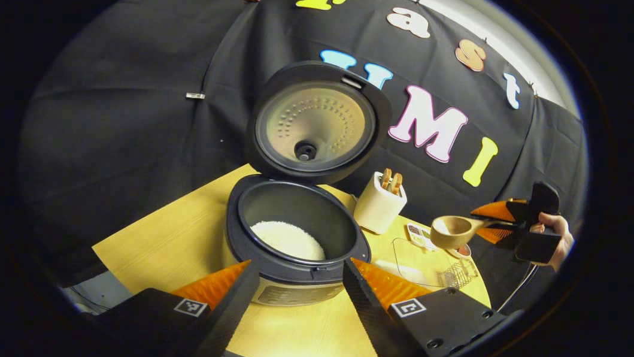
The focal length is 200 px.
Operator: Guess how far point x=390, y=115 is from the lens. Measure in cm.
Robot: approximately 28 cm
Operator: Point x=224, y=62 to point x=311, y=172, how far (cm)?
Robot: approximately 84 cm
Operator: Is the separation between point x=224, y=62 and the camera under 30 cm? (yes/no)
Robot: no
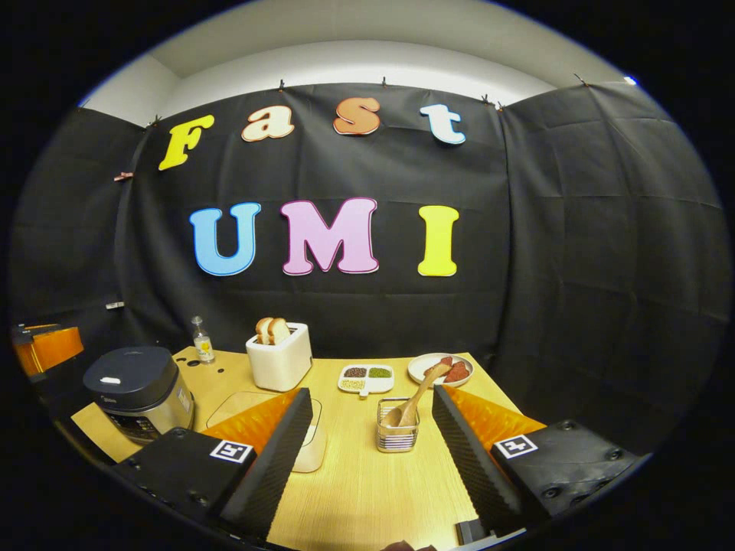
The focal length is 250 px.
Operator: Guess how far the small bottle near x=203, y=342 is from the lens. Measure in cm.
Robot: approximately 69 cm
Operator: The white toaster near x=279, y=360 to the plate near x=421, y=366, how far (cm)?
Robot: approximately 45 cm
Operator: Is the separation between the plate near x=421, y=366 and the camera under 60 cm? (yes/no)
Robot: no
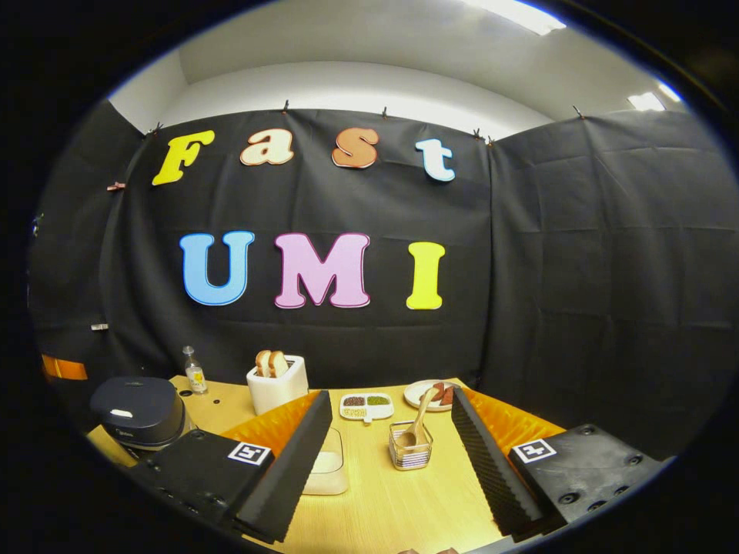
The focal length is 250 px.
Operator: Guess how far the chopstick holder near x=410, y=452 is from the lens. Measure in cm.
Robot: approximately 35 cm
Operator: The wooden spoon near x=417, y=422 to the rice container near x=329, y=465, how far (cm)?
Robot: approximately 23 cm
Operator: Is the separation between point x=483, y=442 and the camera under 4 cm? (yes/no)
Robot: no
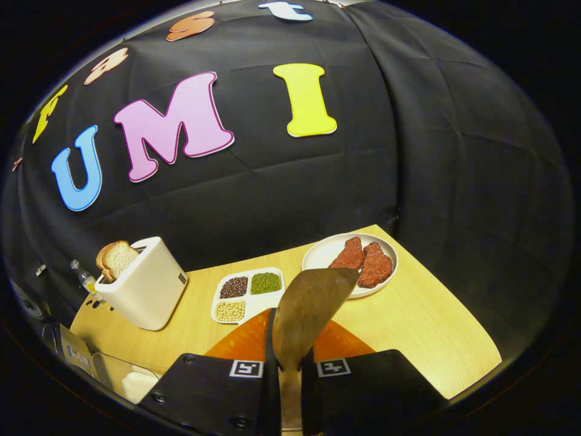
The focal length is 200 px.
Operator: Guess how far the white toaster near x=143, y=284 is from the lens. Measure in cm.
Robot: approximately 29 cm
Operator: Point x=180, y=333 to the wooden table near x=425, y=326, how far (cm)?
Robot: approximately 48 cm
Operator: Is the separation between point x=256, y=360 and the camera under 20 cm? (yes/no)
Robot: yes
